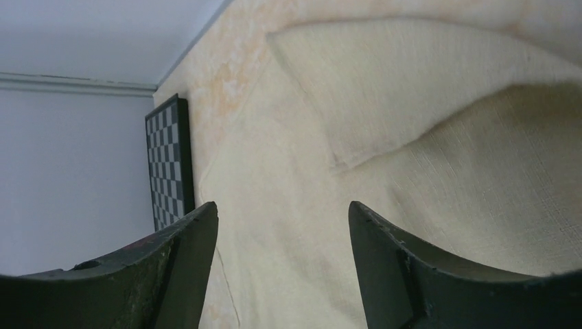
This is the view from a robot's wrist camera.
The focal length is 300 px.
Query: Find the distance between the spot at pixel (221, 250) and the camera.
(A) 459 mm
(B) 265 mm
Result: (A)
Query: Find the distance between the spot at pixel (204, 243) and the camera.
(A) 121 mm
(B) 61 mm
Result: (A)
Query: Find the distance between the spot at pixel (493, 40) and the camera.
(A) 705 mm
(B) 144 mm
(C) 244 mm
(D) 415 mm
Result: (B)
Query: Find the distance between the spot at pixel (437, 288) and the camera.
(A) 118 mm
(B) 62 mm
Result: (B)
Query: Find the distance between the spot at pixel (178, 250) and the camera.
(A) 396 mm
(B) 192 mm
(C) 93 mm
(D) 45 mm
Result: (C)
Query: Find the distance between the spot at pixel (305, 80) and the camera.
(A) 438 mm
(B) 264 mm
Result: (B)
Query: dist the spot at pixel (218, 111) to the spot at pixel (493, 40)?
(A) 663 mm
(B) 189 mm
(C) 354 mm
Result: (C)
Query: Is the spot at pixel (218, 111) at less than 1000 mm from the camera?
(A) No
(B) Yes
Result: (B)
